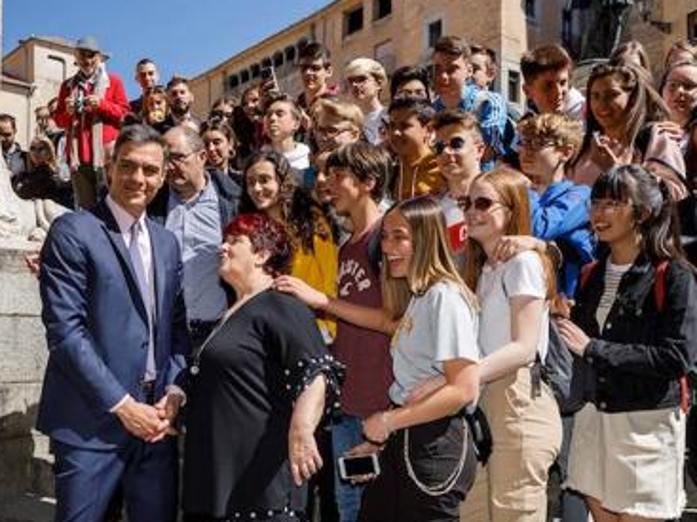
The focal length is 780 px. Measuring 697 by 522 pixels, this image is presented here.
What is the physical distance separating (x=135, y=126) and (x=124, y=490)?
1.59 meters

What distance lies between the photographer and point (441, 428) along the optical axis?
9.35ft

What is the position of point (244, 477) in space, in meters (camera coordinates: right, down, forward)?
(-0.38, 0.79, 2.77)

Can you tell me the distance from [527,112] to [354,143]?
2.31m

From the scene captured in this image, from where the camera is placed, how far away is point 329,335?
12.9 feet

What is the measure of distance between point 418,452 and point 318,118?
7.79 ft

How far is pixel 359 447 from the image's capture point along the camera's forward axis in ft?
9.53

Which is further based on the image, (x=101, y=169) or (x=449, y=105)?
(x=101, y=169)

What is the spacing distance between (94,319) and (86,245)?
315 mm

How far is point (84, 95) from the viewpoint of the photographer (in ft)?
24.5

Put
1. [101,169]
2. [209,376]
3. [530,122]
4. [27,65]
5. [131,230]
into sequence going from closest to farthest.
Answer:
[209,376], [131,230], [530,122], [101,169], [27,65]

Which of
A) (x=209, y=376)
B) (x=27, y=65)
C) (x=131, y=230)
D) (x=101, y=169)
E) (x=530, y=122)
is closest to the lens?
(x=209, y=376)

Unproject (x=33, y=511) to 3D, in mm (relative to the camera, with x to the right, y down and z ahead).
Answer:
(-2072, 1652, 4868)

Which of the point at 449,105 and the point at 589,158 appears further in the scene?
the point at 449,105

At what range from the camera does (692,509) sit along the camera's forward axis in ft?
13.8

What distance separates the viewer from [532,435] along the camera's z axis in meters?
3.00

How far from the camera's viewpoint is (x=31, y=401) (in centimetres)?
547

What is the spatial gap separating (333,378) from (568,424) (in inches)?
54.4

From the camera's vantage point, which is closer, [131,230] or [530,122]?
[131,230]

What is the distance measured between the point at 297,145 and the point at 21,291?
2280 mm

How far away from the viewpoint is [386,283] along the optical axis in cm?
323

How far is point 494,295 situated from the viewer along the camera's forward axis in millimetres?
3119

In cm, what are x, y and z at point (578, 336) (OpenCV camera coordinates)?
(90, 30, 317)
